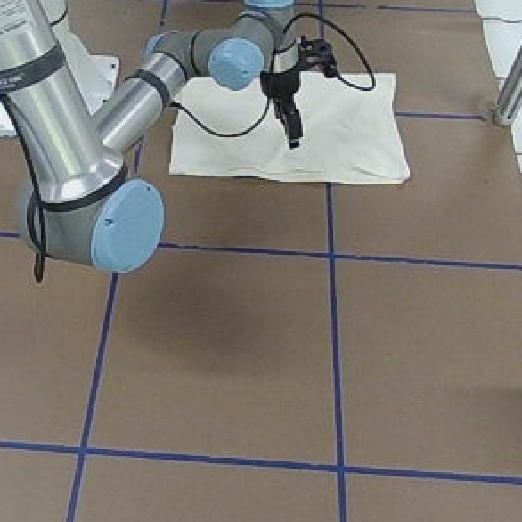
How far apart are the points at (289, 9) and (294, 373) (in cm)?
59.0
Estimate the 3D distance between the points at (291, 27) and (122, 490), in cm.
77.9
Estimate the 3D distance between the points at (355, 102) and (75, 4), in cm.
76.9
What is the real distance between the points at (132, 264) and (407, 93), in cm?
96.3
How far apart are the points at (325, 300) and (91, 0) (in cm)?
104.2
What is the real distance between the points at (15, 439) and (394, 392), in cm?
61.3
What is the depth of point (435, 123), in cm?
144.4
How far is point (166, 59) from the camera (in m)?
1.053
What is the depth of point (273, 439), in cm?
103.2
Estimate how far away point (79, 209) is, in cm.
76.7
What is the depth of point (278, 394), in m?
1.074
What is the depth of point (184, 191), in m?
1.322
